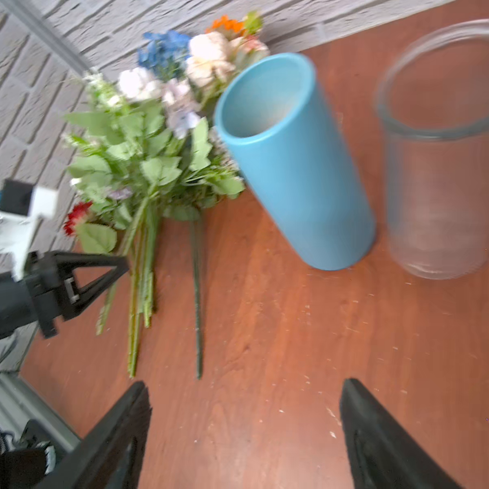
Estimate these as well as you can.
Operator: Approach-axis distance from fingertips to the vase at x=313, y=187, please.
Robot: 5.3 inches
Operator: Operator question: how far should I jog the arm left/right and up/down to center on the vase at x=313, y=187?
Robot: Right: 2.1 inches, then up: 1.1 inches
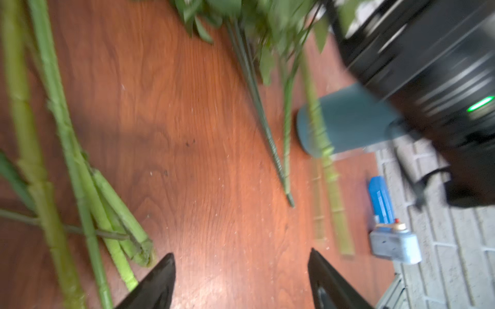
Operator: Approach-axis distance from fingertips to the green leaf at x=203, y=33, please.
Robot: 7.5 inches
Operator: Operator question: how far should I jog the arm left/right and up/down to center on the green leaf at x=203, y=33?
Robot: Left: 1.7 inches, then up: 4.8 inches
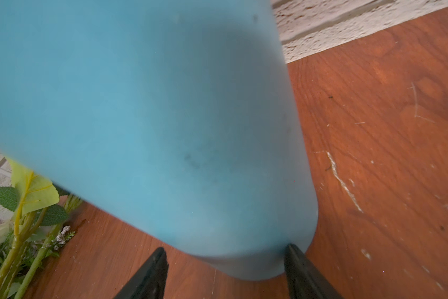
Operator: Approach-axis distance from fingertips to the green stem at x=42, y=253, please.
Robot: 3.7 inches
